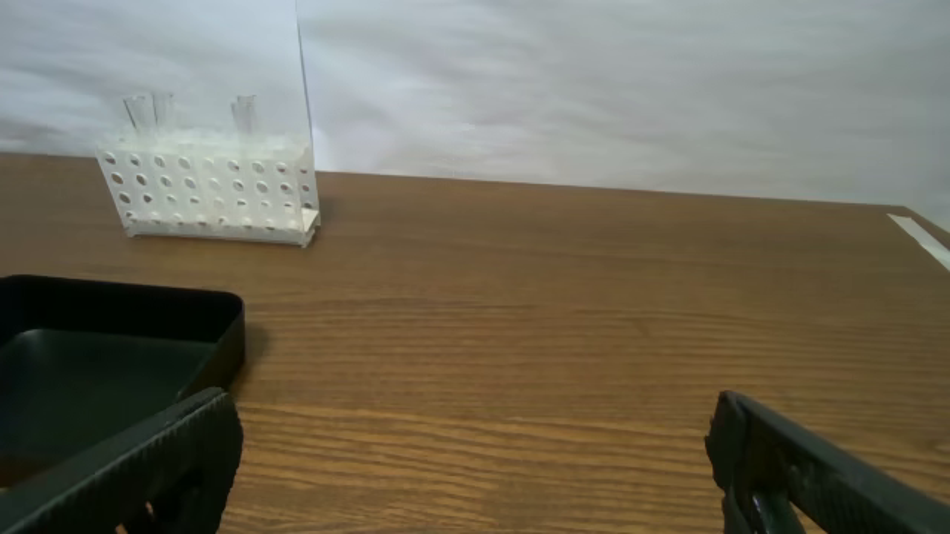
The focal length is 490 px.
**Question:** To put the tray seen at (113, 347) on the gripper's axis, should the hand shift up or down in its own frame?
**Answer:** You'd move down.

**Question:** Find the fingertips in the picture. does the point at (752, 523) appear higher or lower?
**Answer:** The point at (752, 523) is lower in the picture.

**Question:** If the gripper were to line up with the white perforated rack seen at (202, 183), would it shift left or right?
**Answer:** Left.

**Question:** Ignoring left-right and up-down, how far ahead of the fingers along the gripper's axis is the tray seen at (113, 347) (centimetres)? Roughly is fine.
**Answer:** About 19 cm, forward only.

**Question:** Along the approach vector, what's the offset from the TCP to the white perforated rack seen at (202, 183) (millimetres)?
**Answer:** Approximately 345 mm.

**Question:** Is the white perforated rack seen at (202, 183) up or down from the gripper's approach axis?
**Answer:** You'd move down.

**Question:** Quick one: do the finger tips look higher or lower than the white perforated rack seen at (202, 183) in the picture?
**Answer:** In the picture, the finger tips appear lower than the white perforated rack seen at (202, 183).

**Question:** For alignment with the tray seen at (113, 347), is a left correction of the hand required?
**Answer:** yes

